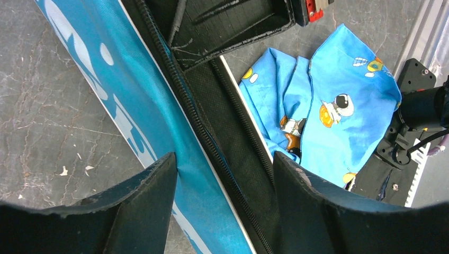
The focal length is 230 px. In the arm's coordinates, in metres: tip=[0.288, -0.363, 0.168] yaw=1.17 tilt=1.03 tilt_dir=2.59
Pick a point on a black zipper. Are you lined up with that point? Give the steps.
Black zipper: pixel (184, 97)
Going straight down, the gripper lands at: (223, 156)
Gap right in the picture ≈ -0.028 m
Gap up in the picture ≈ 0.033 m
Picture right, in the arm's axes = (cos(yaw), sin(yaw)) = (cos(1.17), sin(1.17)) = (0.390, 0.921)
Picture up, in the arm's axes = (-sin(yaw), cos(yaw)) = (-0.921, 0.390)
Move = gap right × picture right + gap up × picture up = -0.028 × (0.390, 0.921) + 0.033 × (-0.921, 0.390) = (-0.041, -0.013) m
New position = tip + move = (0.288, -0.363) + (-0.041, -0.013) = (0.247, -0.376) m
Length of the move = √((-0.041)² + (-0.013)²) = 0.043 m
Lined up (within 0.02 m)? 0.043 ≥ 0.02, so no
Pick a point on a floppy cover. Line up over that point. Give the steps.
Floppy cover: pixel (323, 100)
Going straight down, the gripper lands at: (223, 156)
Gap right in the picture ≈ 0.182 m
Gap up in the picture ≈ 0.083 m
Picture right, in the arm's axes = (cos(yaw), sin(yaw)) = (cos(1.17), sin(1.17)) = (0.390, 0.921)
Picture up, in the arm's axes = (-sin(yaw), cos(yaw)) = (-0.921, 0.390)
Move = gap right × picture right + gap up × picture up = 0.182 × (0.390, 0.921) + 0.083 × (-0.921, 0.390) = (-0.005, 0.200) m
New position = tip + move = (0.288, -0.363) + (-0.005, 0.200) = (0.283, -0.163) m
Length of the move = √((-0.005)² + 0.200²) = 0.200 m
Lined up before the move (within 0.02 m)? 0.200 ≥ 0.02, so no
